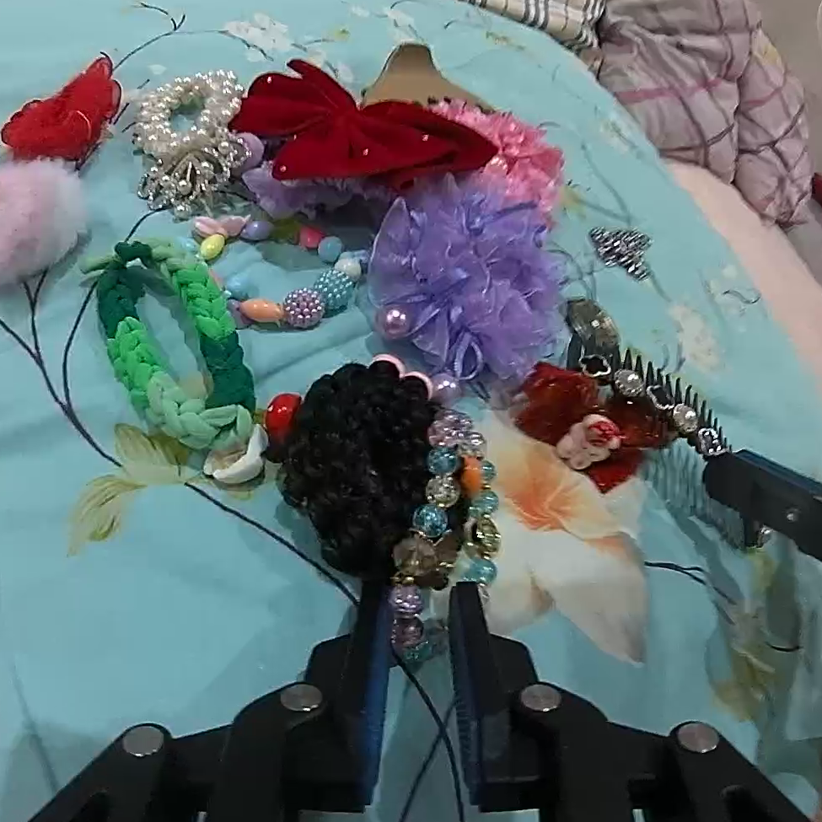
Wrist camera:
In three-dimensional space, how far apart are the red bow at (398, 142) and the purple flower at (459, 255)? I need it in mm.

53 millimeters

Planning a pinch grasp: is the black scrunchie narrower than the 15 millimeters finger gap? Write 1 for yes and 0 for no.

0

I'm trying to figure out if the black scrunchie or the red bow at (398, 142) is closer to the camera. Which?

The black scrunchie

